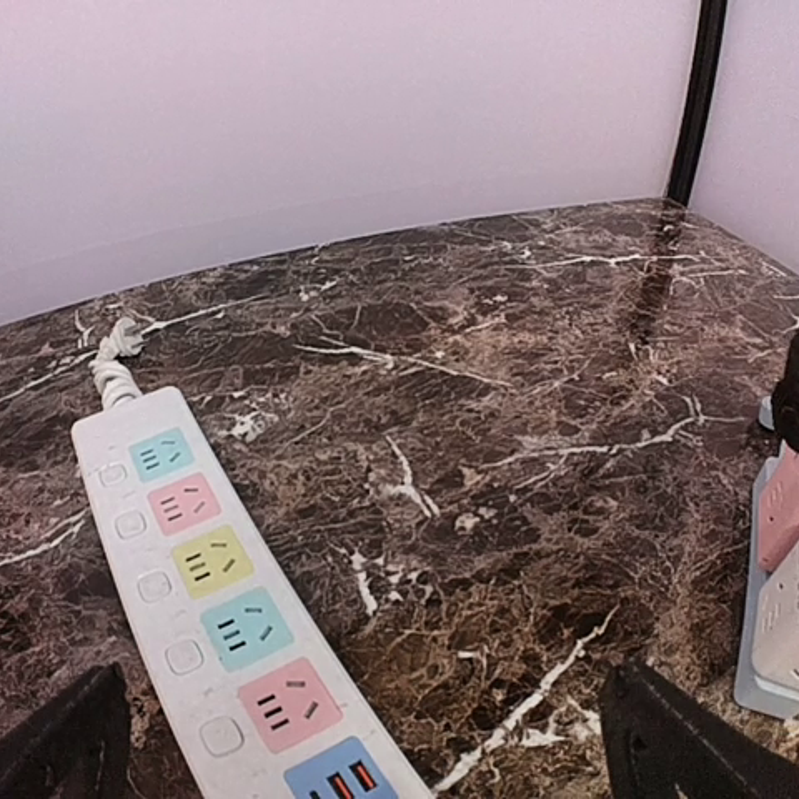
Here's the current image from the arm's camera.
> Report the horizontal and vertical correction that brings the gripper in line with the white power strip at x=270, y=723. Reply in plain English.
The in-plane displacement between the gripper axis and the white power strip at x=270, y=723 amounts to 3.9 cm to the left and 11.5 cm down.
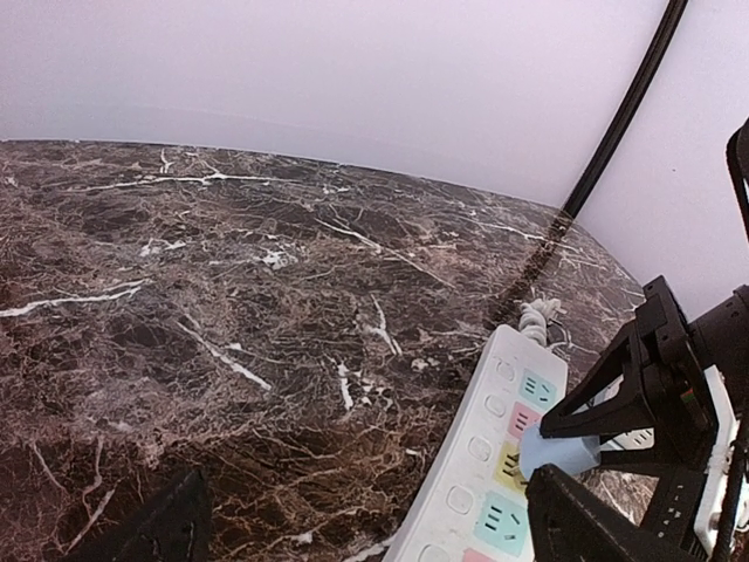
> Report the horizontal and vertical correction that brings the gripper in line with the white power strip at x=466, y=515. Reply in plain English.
The in-plane displacement between the gripper axis and the white power strip at x=466, y=515 amounts to 5.3 cm to the right and 10.9 cm down.
